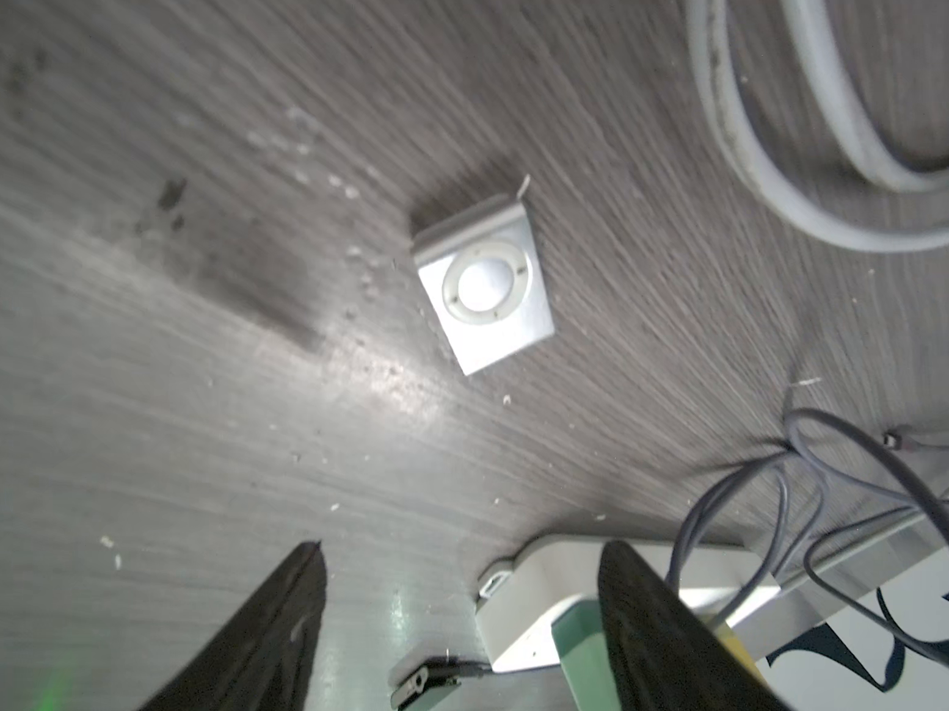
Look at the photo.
Q1. how far sideways is the silver square player near (482, 295) from the tool tip
In cm, please. Reply in plain English.
A1. About 0.7 cm to the right.

Q2. How far forward, along the gripper's axis, is the silver square player near (482, 295) from the tips of the jaws, in cm? Reply in plain English.
A2. Approx. 3.2 cm.

Q3. In the image seen by the wrist camera, must the arm shift upward or downward to aim at the silver square player near (482, 295)? Reply in plain English.
A3. Should be up.

